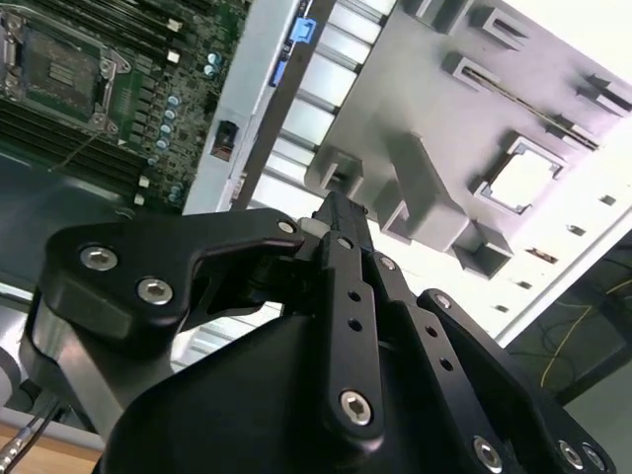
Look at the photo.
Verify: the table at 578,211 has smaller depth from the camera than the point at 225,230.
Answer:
No.
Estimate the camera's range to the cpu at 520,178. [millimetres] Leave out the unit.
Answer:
349
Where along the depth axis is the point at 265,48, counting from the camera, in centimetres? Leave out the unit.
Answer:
16.5
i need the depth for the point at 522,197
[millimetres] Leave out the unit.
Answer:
359
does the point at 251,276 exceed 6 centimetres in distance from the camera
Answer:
Yes.
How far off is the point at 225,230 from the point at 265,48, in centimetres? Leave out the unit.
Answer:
10.4
